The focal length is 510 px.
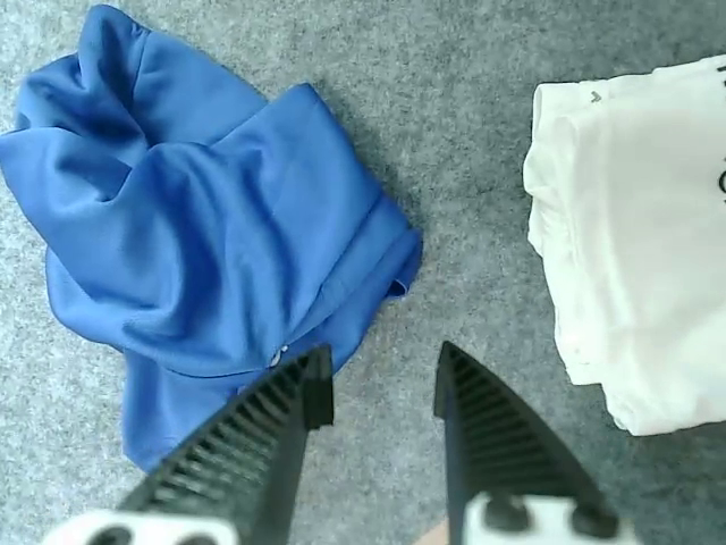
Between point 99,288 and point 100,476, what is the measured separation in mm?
134

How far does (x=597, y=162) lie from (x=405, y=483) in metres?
0.17

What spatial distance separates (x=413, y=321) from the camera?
0.828 feet

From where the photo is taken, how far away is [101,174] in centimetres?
21.3

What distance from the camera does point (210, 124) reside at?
25.2 cm

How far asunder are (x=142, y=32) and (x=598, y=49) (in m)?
0.21

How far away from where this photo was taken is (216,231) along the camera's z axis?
0.23m

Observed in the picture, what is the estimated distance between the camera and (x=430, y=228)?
0.811 feet

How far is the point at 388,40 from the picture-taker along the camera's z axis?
241 millimetres

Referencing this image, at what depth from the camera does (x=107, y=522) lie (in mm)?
72

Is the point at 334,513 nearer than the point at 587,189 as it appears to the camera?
No

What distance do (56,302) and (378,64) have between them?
183 mm

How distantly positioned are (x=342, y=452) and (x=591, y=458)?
121 mm

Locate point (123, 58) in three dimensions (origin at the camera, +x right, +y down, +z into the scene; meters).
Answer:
(-0.114, -0.103, 0.246)

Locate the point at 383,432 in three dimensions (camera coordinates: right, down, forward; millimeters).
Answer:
(12, 80, 259)

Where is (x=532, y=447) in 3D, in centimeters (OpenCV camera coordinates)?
(3.1, 3.1, 9.2)

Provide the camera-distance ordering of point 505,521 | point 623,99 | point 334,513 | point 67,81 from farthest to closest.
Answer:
1. point 334,513
2. point 67,81
3. point 623,99
4. point 505,521

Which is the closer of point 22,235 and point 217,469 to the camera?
point 217,469

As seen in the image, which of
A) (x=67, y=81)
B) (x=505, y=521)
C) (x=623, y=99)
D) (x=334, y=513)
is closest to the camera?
(x=505, y=521)

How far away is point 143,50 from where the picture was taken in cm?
24.8

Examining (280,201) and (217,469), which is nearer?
(217,469)

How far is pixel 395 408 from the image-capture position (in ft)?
0.84

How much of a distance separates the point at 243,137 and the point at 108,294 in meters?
0.09
